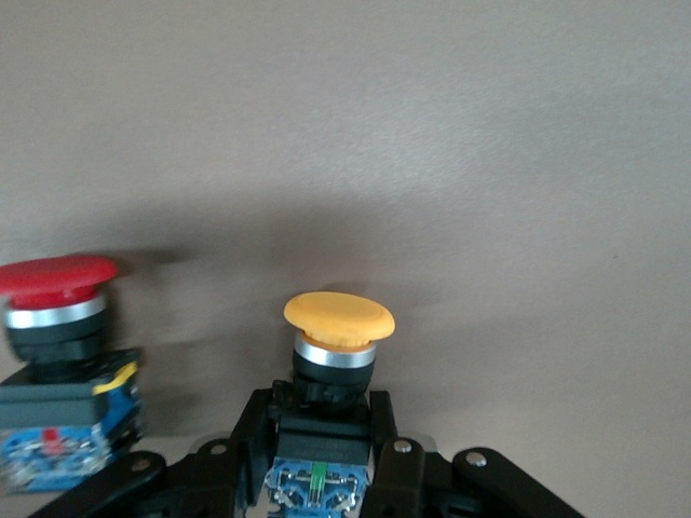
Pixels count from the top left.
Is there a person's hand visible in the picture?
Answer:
No, there is no hand in view.
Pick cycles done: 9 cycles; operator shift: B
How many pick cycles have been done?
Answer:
9 cycles
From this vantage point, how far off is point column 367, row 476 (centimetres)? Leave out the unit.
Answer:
14.5
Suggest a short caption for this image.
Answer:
Two push buttons near a black gripper
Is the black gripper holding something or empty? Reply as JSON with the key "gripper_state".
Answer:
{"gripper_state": "holding something"}
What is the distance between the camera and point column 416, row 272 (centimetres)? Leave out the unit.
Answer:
16.9
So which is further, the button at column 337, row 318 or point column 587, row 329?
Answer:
point column 587, row 329
